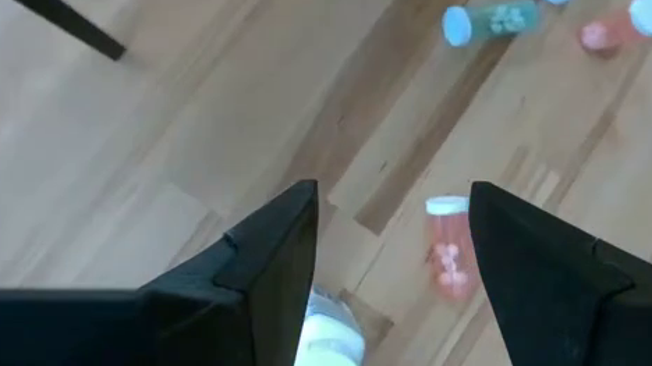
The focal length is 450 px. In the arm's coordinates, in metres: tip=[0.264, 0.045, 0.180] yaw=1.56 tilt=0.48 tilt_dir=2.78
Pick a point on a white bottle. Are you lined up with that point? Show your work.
White bottle: pixel (332, 341)
Going straight down, the gripper lands at: (327, 182)
Gap right in the image ≈ -0.004 m
Gap up in the image ≈ -0.078 m
Image right, in the arm's axes = (cos(yaw), sin(yaw)) = (cos(1.56), sin(1.56)) = (0.011, 1.000)
Image up, in the arm's axes = (-sin(yaw), cos(yaw)) = (-1.000, 0.011)
Move = gap right × image right + gap up × image up = -0.004 × (0.011, 1.000) + (-0.078) × (-1.000, 0.011) = (0.078, -0.005) m
Goal = tip + move = (0.264, 0.045) + (0.078, -0.005) = (0.342, 0.040) m
Distance to move = √(0.078² + (-0.005)²) = 0.078 m
Lined up (within 0.02 m)? 0.078 ≥ 0.02, so no
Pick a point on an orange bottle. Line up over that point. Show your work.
Orange bottle: pixel (452, 252)
Going straight down, the gripper lands at: (327, 182)
Gap right in the image ≈ 0.084 m
Gap up in the image ≈ -0.048 m
Image right, in the arm's axes = (cos(yaw), sin(yaw)) = (cos(1.56), sin(1.56)) = (0.011, 1.000)
Image up, in the arm's axes = (-sin(yaw), cos(yaw)) = (-1.000, 0.011)
Move = gap right × image right + gap up × image up = 0.084 × (0.011, 1.000) + (-0.048) × (-1.000, 0.011) = (0.049, 0.083) m
Goal = tip + move = (0.264, 0.045) + (0.049, 0.083) = (0.313, 0.128) m
Distance to move = √(0.049² + 0.083²) = 0.096 m
Already lined up (within 0.02 m)? 0.096 ≥ 0.02, so no
